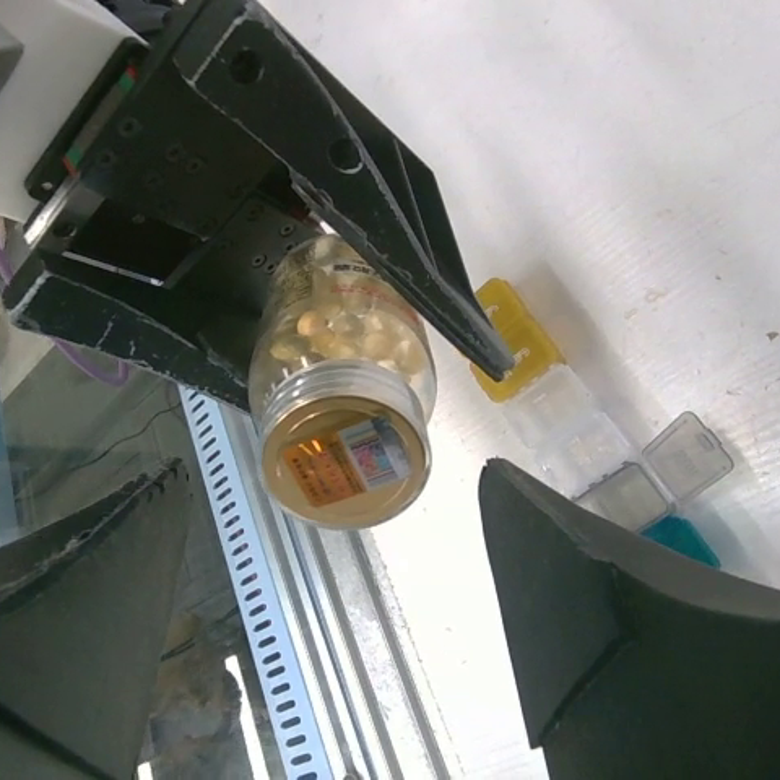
What's the approach-axis offset to the small containers at pixel column 584, row 436 from the fingertips (centimeters)?
It's 9.4 cm.
Looking at the gripper, is the small containers at pixel column 584, row 436 off to its left or its right?
Right.
